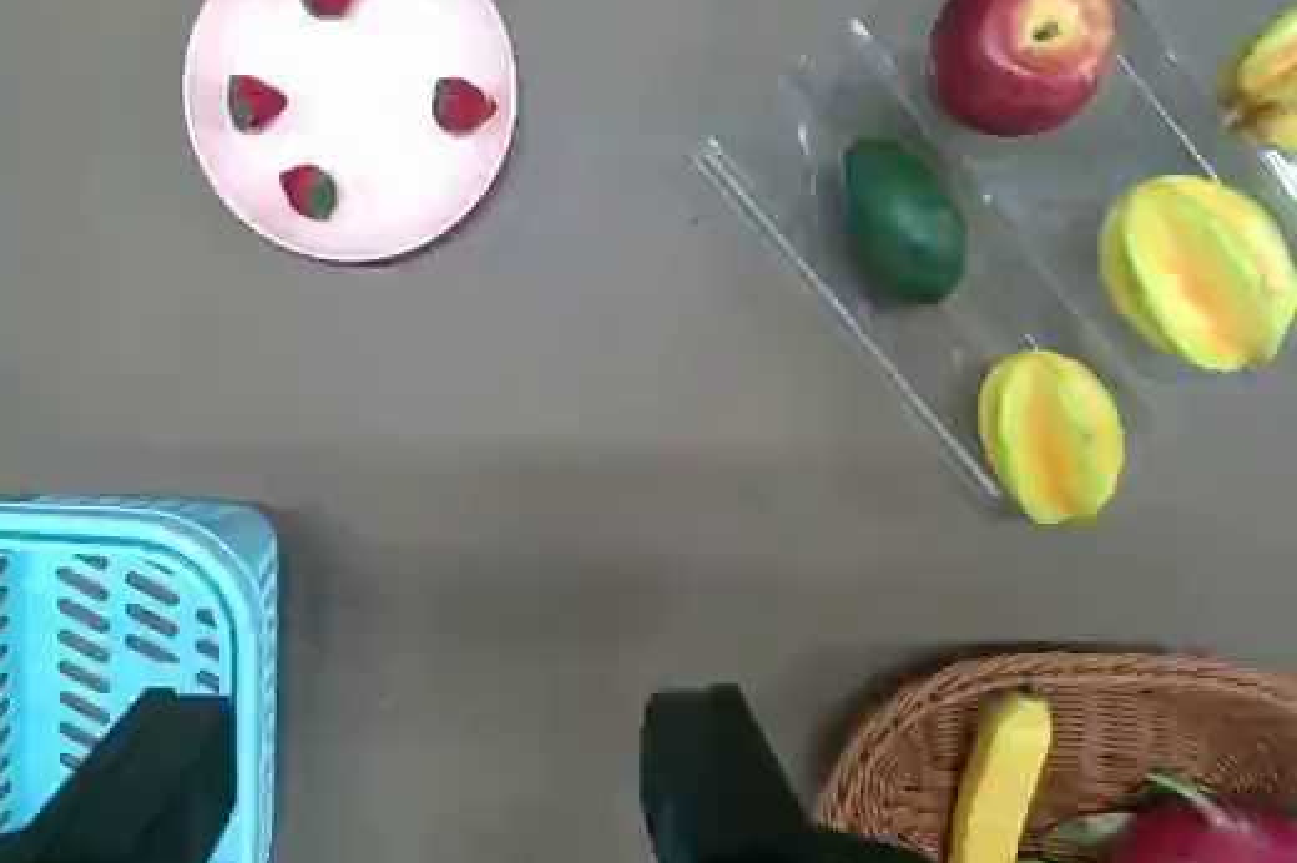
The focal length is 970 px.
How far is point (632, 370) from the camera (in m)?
0.615
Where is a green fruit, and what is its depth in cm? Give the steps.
Location: (906, 225)
Endpoints: (905, 148), (905, 300)
Apparent span = 300 - 148 = 152 px
Physical span ~ 8.3 cm
Depth = focal length * physical span / apparent span = 970 * 8.3 / 152 = 53.0 cm
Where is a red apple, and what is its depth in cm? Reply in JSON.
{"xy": [1023, 38], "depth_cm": 43.2}
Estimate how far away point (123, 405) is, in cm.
62.3
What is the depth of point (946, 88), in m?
0.464
